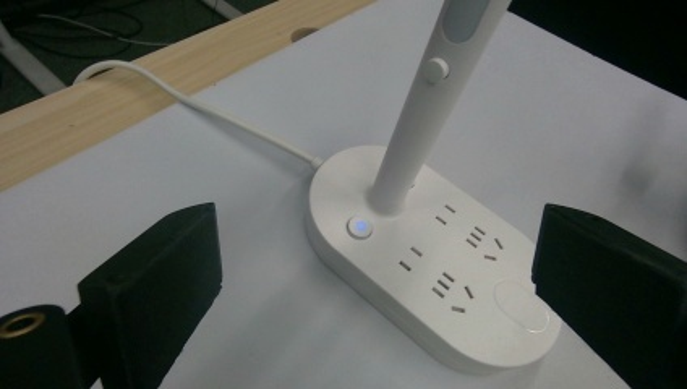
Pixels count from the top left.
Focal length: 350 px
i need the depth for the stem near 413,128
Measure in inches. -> 6.7 in
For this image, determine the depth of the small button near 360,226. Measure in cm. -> 22.0 cm
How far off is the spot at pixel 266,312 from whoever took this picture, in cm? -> 21.5 cm
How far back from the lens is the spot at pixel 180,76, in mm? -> 346 mm
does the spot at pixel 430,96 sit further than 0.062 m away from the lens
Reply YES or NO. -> YES
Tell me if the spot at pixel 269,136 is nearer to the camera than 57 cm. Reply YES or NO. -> YES
